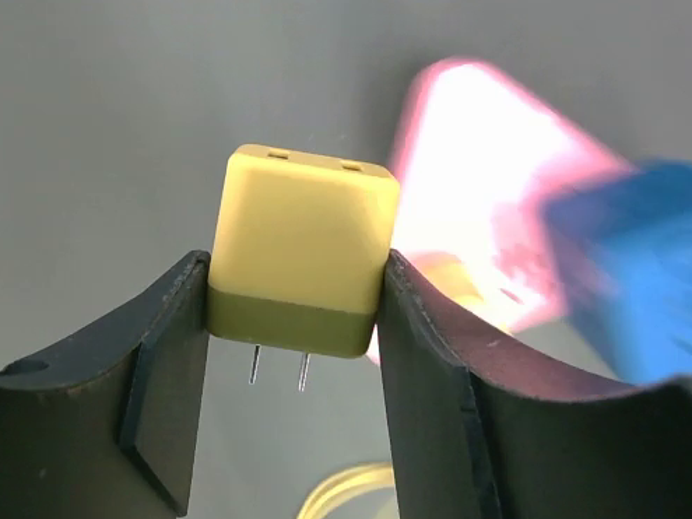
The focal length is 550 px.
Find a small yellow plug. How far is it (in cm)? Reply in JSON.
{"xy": [305, 221], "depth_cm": 12.2}
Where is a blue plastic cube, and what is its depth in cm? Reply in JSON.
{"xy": [638, 241], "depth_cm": 17.1}
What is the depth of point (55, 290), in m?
0.297
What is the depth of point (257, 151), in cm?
12.9
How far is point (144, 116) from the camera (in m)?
0.284
